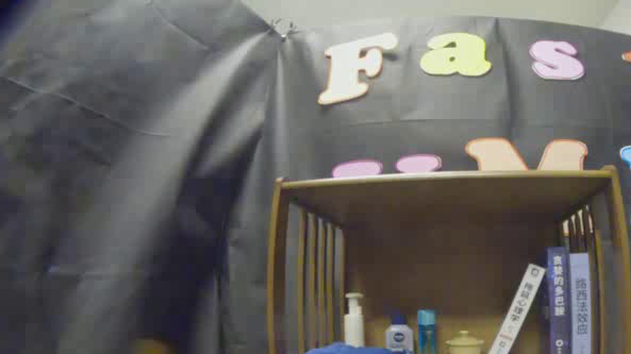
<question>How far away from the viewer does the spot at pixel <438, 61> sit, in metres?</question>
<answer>1.092 metres</answer>
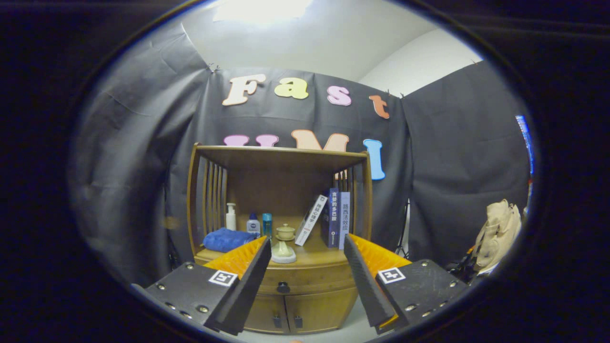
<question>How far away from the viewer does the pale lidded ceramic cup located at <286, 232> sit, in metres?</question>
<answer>0.610 metres</answer>
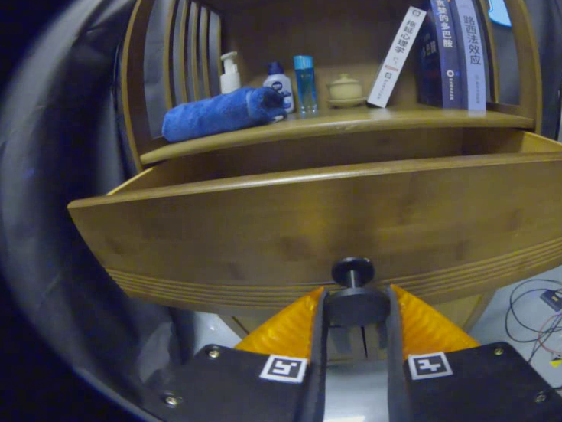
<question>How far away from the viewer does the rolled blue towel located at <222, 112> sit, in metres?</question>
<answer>0.306 metres</answer>
